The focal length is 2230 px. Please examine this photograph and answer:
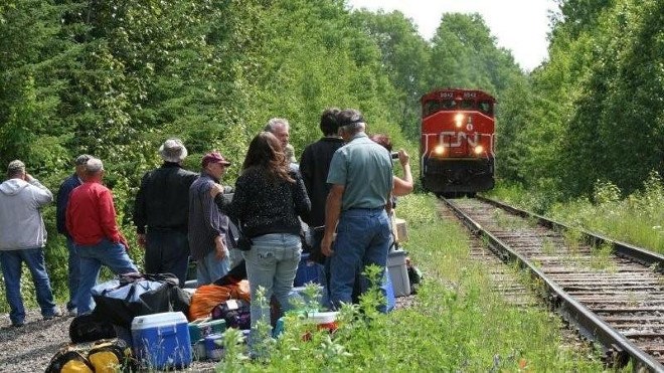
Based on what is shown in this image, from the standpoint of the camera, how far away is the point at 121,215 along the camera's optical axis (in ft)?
130

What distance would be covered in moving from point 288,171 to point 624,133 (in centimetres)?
4543

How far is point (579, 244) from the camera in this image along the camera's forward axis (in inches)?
1563

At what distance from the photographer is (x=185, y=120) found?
49500 millimetres

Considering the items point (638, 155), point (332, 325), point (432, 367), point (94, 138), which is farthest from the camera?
point (638, 155)

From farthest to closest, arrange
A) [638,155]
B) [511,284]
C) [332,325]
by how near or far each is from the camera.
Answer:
[638,155]
[511,284]
[332,325]

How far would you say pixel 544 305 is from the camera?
922 inches

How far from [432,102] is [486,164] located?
302 centimetres

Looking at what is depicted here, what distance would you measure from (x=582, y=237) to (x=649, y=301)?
16.0 metres

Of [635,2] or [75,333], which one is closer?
[75,333]

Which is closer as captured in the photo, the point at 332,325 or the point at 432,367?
the point at 432,367

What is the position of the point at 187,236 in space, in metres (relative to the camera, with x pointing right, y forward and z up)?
(-1.39, 21.36, -0.48)

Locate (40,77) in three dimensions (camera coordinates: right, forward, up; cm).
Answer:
(-490, 3747, 183)

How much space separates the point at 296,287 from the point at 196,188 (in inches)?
58.0

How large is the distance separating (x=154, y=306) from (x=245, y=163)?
252 centimetres

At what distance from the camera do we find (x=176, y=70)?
52.0 meters

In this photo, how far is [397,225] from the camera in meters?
23.7

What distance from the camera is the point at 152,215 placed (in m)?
21.0

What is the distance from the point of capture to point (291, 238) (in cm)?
1616

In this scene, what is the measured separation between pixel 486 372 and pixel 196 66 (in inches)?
1720

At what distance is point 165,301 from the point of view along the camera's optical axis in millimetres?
18437

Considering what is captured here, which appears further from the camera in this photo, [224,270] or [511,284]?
[511,284]

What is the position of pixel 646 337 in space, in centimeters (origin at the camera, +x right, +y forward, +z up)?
(274, 1937, -131)
